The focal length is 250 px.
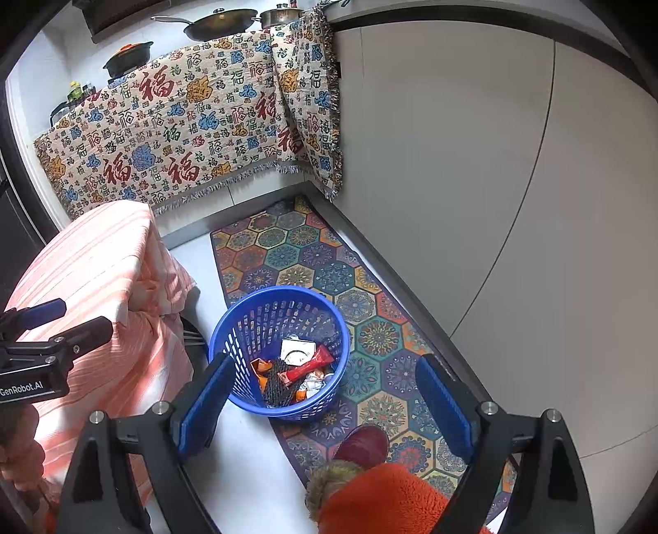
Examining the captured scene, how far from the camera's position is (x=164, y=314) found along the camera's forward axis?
1.433 ft

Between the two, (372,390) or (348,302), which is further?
(348,302)

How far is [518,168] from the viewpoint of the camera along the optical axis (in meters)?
0.24

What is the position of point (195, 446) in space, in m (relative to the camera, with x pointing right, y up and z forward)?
(-0.043, -0.055, 0.064)

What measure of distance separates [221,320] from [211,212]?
2.332ft

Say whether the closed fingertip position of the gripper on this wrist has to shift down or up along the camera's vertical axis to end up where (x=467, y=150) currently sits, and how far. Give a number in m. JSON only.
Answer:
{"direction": "up", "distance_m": 0.245}

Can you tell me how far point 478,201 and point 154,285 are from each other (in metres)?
0.59

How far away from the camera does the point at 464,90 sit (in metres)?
0.25

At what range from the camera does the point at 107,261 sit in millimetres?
291

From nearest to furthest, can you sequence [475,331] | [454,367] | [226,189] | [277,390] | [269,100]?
[475,331], [277,390], [454,367], [269,100], [226,189]

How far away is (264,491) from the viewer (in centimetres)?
44.1

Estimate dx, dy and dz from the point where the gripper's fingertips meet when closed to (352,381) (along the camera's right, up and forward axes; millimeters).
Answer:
(71, -214, 483)

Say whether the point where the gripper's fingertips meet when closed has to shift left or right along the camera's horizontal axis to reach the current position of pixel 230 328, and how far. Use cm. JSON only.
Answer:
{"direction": "left", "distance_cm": 19.1}

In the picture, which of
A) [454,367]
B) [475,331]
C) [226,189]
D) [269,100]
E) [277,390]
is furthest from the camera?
[226,189]

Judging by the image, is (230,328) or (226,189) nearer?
(230,328)

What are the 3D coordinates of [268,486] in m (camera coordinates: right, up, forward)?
(-0.134, -0.486, 0.452)

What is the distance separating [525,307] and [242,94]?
1.00m

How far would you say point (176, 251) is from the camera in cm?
101.9

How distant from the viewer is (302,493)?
1.430 ft

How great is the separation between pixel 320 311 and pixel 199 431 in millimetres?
435

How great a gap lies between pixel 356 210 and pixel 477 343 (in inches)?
21.15

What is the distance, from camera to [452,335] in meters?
0.54

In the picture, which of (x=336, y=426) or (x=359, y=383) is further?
(x=359, y=383)

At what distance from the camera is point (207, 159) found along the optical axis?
2.598ft

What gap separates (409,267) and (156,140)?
0.93 m

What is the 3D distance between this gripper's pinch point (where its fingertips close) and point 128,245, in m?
0.37

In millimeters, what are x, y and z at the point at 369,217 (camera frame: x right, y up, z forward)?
(133, 195, 721)
